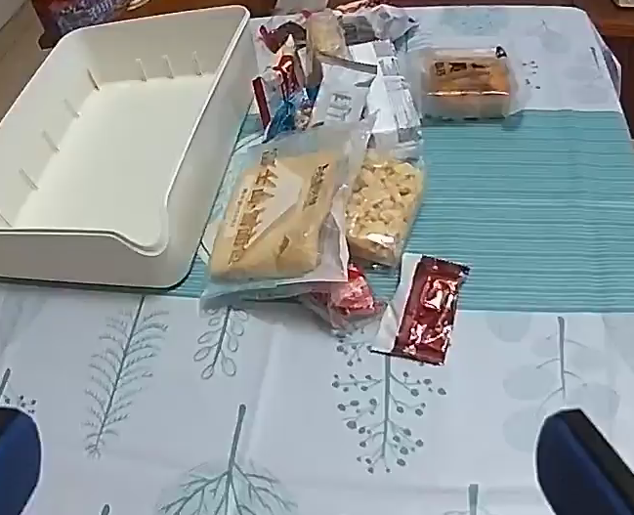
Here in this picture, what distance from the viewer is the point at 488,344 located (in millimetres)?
410

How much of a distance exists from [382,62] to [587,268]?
0.28m

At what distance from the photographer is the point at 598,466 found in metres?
0.09

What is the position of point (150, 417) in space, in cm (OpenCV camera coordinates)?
(-12.2, 12.0, 42.1)

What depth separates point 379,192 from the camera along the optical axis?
0.47 meters

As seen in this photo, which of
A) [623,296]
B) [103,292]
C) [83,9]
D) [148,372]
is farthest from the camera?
[83,9]

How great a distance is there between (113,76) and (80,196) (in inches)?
7.62

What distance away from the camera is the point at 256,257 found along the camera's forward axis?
1.434 ft

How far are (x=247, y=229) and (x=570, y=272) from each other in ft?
0.82

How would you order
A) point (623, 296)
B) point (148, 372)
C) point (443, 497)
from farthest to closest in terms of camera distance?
point (148, 372)
point (623, 296)
point (443, 497)

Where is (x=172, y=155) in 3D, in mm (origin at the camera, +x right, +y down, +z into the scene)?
(-148, -104, 595)

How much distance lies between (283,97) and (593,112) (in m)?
0.31

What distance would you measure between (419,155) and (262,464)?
0.30 metres

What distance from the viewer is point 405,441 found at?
0.38 meters

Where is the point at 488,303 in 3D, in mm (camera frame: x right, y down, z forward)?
(127, 34, 430)

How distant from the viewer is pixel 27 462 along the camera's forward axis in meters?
0.10

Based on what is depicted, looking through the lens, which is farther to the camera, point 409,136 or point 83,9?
point 83,9

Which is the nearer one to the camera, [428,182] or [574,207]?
[574,207]

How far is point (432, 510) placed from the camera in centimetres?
34.7

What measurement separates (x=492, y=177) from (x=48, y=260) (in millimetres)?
391

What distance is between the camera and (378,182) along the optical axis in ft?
1.54

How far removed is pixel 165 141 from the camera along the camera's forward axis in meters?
0.61

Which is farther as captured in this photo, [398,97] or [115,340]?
[398,97]
